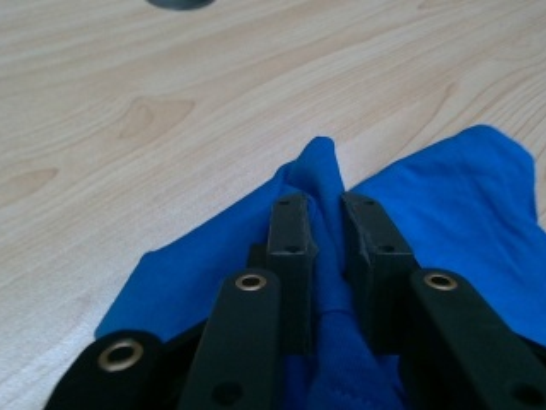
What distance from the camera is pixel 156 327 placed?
3.95 inches

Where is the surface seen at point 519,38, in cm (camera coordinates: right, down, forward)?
(16.6, -11.2, 24.1)

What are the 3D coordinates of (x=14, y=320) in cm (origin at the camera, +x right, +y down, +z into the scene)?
(-8.5, 3.8, 12.4)

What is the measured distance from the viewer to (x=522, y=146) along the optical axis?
0.189 metres

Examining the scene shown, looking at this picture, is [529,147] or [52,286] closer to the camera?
[52,286]

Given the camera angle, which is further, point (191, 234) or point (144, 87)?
point (144, 87)

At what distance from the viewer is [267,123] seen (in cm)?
17.9

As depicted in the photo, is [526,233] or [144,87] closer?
[526,233]

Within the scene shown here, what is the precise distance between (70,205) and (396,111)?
0.522 feet

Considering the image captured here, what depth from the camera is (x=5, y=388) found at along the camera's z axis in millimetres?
114

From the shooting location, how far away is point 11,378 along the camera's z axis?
11.6 cm

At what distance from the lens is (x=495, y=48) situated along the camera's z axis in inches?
9.12

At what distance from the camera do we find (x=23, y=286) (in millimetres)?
130

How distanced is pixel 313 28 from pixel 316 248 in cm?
17.6

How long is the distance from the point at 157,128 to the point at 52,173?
0.047 m

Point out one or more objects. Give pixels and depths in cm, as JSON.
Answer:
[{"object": "blue cloth", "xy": [453, 212], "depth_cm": 16.0}]

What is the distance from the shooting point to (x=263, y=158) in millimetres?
168

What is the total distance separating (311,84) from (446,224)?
99 mm
